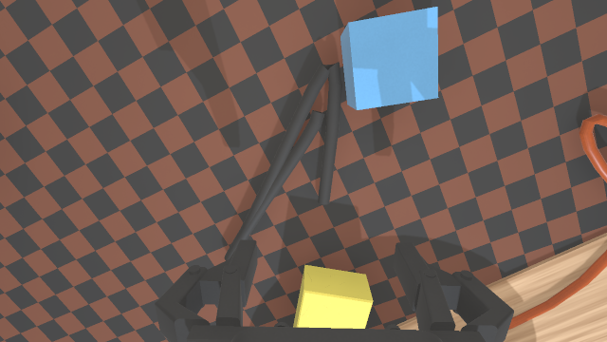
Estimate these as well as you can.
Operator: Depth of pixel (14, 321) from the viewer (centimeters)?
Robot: approx. 19.4 cm
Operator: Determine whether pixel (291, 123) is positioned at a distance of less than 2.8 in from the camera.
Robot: nope
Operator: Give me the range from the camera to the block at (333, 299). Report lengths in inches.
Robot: approx. 5.9 in
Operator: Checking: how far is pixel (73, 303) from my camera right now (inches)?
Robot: approx. 7.4 in
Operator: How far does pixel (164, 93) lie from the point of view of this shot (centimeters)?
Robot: approx. 14.2 cm
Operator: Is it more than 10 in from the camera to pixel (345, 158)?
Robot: nope
